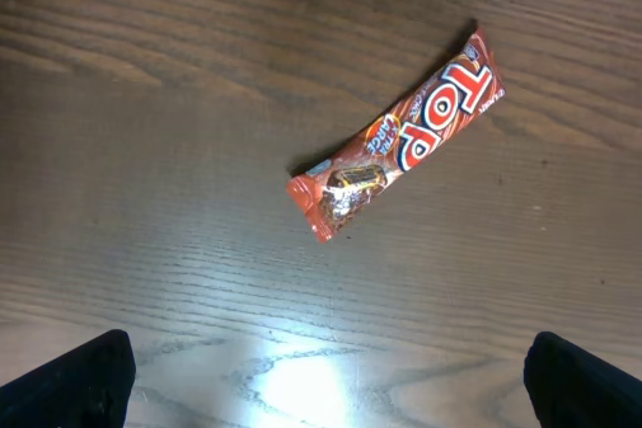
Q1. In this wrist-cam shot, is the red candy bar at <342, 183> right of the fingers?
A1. yep

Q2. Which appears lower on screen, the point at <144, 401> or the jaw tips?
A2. the point at <144, 401>

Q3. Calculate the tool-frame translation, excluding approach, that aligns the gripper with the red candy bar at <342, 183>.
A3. right: 1.0 cm; down: 3.6 cm

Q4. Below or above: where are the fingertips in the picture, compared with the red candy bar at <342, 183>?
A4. below

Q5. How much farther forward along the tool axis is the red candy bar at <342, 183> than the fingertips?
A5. 19.0 cm

